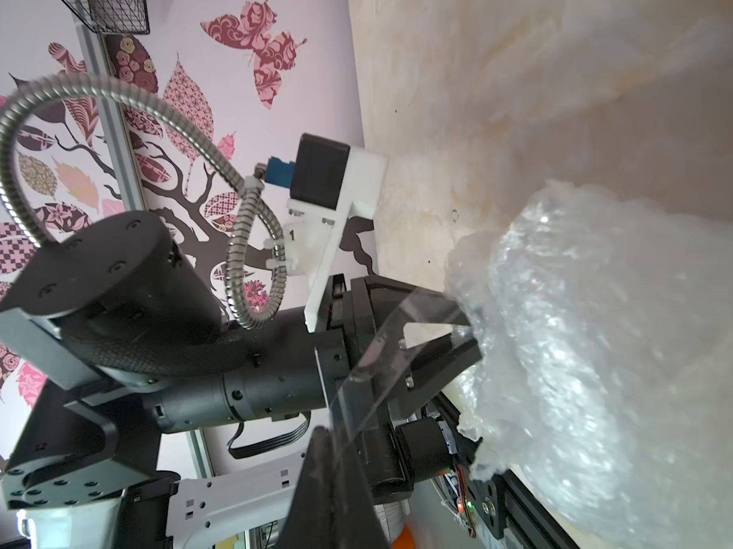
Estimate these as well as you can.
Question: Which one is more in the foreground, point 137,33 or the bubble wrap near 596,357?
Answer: It looks like the bubble wrap near 596,357 is nearer.

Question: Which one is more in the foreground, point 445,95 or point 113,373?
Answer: It looks like point 113,373 is nearer.

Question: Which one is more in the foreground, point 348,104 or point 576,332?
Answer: It looks like point 576,332 is nearer.

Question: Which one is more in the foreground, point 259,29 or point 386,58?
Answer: It looks like point 386,58 is nearer.

